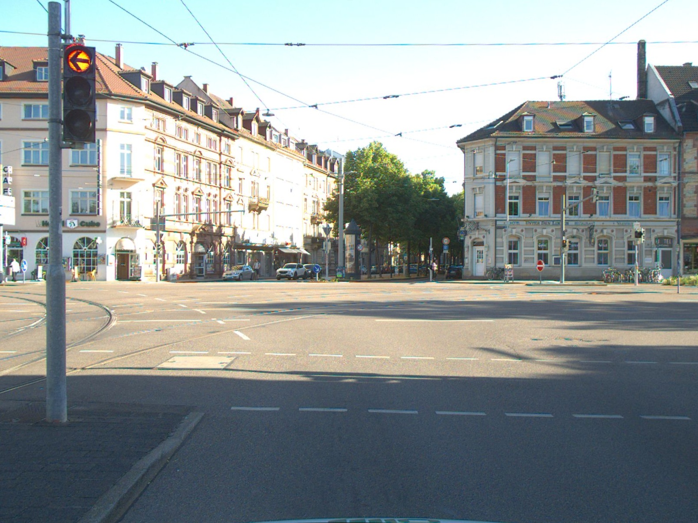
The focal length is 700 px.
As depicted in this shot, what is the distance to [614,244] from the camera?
190 ft

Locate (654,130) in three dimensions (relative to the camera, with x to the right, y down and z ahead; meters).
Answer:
(25.31, -10.38, 58.33)

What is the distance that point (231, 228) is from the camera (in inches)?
2971

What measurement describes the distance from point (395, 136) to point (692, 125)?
1733 inches

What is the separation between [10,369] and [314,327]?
6.87 meters

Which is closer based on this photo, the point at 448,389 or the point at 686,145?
the point at 448,389

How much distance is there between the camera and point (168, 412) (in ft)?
21.8

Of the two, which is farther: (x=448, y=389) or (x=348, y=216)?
(x=348, y=216)

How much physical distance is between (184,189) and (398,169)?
20790mm

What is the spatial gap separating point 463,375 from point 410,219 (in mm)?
66952

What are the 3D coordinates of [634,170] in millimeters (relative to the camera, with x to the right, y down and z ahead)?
(23689, -7223, 58557)

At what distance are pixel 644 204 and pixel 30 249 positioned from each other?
165ft

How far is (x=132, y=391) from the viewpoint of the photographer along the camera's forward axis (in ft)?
25.0

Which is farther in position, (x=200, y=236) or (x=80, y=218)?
(x=200, y=236)

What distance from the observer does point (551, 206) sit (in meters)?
58.0

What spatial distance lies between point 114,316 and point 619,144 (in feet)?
167

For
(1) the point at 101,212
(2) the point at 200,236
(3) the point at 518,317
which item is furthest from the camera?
(2) the point at 200,236

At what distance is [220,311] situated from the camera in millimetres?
18495

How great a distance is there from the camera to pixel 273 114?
33.7 metres

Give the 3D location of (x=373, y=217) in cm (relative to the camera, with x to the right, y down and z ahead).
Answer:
(241, -411, 6850)

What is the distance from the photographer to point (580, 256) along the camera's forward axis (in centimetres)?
5821

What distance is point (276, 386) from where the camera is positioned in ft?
26.7

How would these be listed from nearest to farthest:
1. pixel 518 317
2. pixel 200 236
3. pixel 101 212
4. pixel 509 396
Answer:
pixel 509 396
pixel 518 317
pixel 101 212
pixel 200 236
